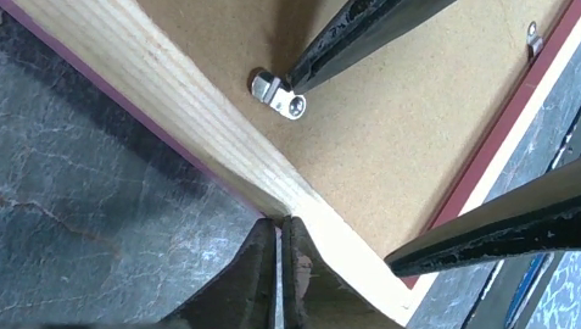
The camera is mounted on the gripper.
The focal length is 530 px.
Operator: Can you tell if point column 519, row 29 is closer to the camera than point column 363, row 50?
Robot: No.
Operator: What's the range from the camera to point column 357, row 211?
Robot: About 0.190 m.
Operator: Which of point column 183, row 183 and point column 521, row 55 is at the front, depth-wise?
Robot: Point column 183, row 183.
